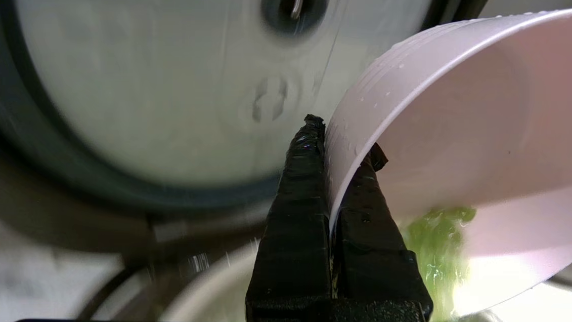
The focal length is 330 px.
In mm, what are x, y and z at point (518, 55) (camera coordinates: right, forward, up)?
(98, 133, 44)

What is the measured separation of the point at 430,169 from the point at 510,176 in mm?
45

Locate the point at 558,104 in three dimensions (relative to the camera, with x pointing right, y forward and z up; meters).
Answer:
(0.125, 0.145, 0.026)

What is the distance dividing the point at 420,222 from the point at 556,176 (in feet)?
0.232

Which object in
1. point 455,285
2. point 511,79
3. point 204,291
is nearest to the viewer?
point 511,79

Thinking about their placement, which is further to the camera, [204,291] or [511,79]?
[204,291]

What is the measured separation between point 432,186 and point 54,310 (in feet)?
1.247

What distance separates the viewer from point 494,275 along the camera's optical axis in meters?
0.172

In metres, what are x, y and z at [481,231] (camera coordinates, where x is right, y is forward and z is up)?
(0.112, 0.184, -0.040)

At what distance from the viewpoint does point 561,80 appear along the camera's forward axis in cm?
13.6

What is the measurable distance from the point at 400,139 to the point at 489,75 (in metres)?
0.048

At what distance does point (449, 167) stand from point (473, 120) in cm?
2.9

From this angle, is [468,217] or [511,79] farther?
[468,217]

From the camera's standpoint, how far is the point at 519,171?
17.3 cm

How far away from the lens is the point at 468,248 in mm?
182

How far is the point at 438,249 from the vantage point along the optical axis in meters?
0.179

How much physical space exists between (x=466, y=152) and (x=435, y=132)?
2.4 centimetres

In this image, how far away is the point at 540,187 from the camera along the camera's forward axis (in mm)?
168

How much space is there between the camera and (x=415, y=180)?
180mm

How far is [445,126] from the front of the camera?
0.163 meters

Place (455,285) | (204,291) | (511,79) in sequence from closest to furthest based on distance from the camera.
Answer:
(511,79)
(455,285)
(204,291)

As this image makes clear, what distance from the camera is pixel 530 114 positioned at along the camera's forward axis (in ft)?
0.511
